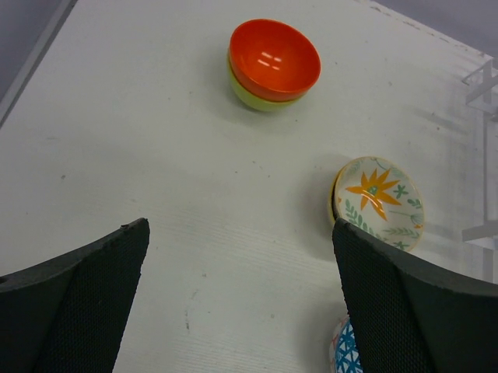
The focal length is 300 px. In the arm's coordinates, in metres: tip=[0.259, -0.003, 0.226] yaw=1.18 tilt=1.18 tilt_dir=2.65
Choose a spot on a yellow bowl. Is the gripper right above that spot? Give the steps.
Yellow bowl: at (253, 101)
Going straight down, the gripper lands at: (199, 267)
Error right in the picture ~ 0.050 m
Error up in the picture ~ 0.194 m
Picture right, in the arm's axes = (cos(yaw), sin(yaw)) = (cos(1.18), sin(1.18)) = (0.381, 0.925)
Picture up, in the arm's axes = (-sin(yaw), cos(yaw)) = (-0.925, 0.381)
Move = error right * picture right + error up * picture up = 0.050 * (0.381, 0.925) + 0.194 * (-0.925, 0.381) = (-0.160, 0.120) m
New position = tip + move = (0.259, -0.003) + (-0.160, 0.120) = (0.099, 0.117) m
Distance to move = sqrt((-0.160)**2 + 0.120**2) = 0.200 m
Lined up (within 0.02 m)? 0.200 >= 0.02, so no
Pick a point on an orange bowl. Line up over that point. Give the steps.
Orange bowl: at (274, 60)
Going straight down, the gripper lands at: (199, 267)
Error right in the picture ~ 0.077 m
Error up in the picture ~ 0.259 m
Picture right, in the arm's axes = (cos(yaw), sin(yaw)) = (cos(1.18), sin(1.18)) = (0.381, 0.925)
Picture up, in the arm's axes = (-sin(yaw), cos(yaw)) = (-0.925, 0.381)
Move = error right * picture right + error up * picture up = 0.077 * (0.381, 0.925) + 0.259 * (-0.925, 0.381) = (-0.210, 0.170) m
New position = tip + move = (0.259, -0.003) + (-0.210, 0.170) = (0.049, 0.167) m
Distance to move = sqrt((-0.210)**2 + 0.170**2) = 0.270 m
Lined up to begin with (within 0.02 m)? 0.270 >= 0.02, so no
